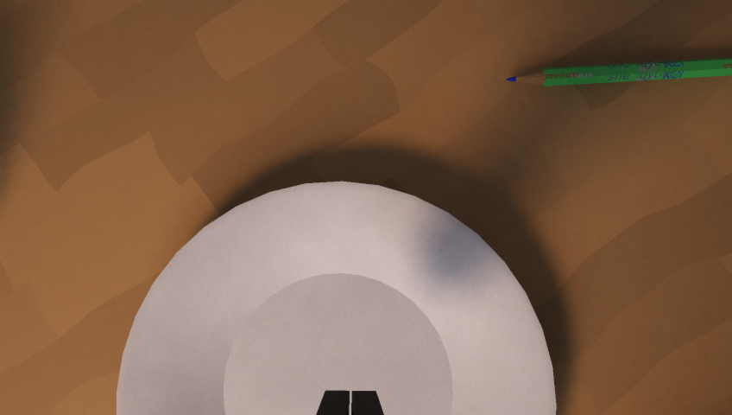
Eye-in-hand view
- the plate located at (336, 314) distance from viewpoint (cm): 22.3
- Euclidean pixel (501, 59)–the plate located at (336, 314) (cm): 13.5
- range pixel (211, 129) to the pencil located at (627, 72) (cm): 18.5
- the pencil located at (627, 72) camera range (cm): 23.0
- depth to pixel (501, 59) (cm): 23.9
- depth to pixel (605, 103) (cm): 23.6
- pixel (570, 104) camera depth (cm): 23.6
